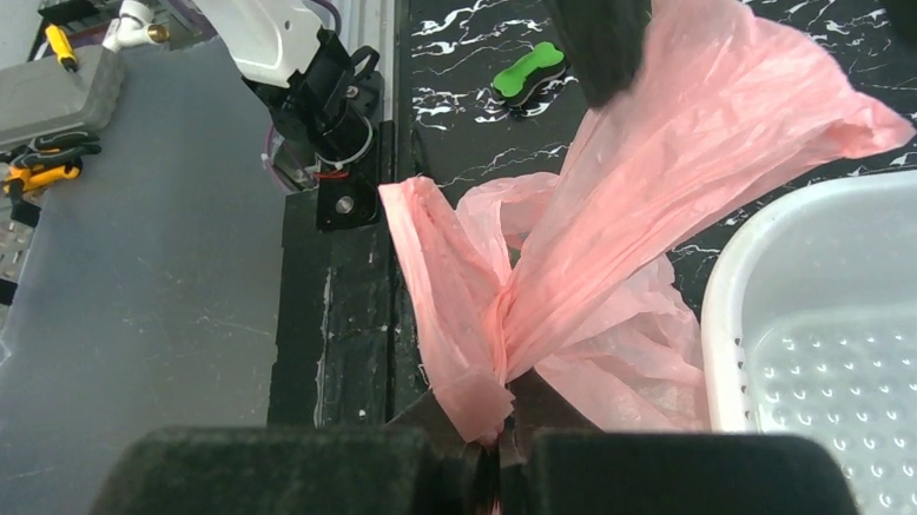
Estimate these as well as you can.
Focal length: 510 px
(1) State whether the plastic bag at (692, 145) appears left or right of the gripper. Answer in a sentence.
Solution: In this image, the plastic bag sits on the gripper's right.
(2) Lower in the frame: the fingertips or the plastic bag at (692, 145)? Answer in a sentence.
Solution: In the frame, the fingertips appear lower than the plastic bag at (692, 145).
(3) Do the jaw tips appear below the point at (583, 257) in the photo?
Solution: Yes.
